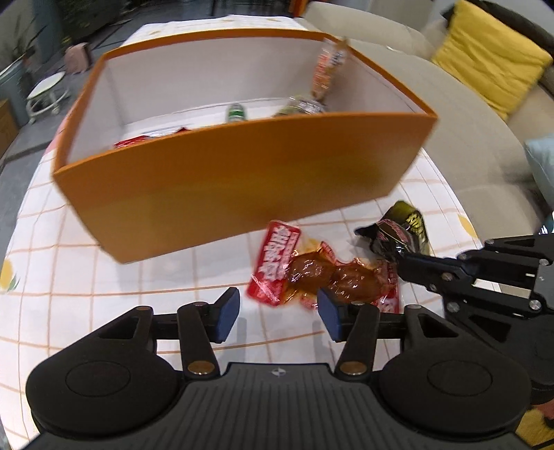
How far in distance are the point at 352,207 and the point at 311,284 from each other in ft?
0.344

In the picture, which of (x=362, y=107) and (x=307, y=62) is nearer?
(x=362, y=107)

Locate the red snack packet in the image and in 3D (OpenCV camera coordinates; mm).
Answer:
[277,263], at (-1, 25, 201)

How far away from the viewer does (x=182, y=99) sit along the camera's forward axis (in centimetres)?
29.1

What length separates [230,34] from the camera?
238 mm

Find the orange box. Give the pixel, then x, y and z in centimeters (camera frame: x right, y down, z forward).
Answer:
(225, 180), at (-3.3, -3.2, 15.8)

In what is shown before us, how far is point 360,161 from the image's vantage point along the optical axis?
193mm

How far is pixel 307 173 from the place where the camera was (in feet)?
0.602

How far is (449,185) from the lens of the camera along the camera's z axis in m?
0.338

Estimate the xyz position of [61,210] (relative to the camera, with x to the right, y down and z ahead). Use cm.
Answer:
(-23.4, -2.3, 20.5)

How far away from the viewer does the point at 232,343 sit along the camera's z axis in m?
0.176

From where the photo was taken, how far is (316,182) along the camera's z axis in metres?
0.198

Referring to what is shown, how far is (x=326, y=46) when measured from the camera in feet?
0.931

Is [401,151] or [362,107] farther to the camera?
[362,107]

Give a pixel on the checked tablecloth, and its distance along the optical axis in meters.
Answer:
[104, 277], 0.183 meters

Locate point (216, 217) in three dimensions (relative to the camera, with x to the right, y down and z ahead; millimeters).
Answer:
(-46, -10, 189)

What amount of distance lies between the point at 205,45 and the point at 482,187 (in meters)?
0.486

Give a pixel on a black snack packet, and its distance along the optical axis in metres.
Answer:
[398, 232], 0.174 metres

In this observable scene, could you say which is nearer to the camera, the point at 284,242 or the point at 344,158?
the point at 344,158

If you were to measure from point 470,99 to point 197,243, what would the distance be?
2.902ft
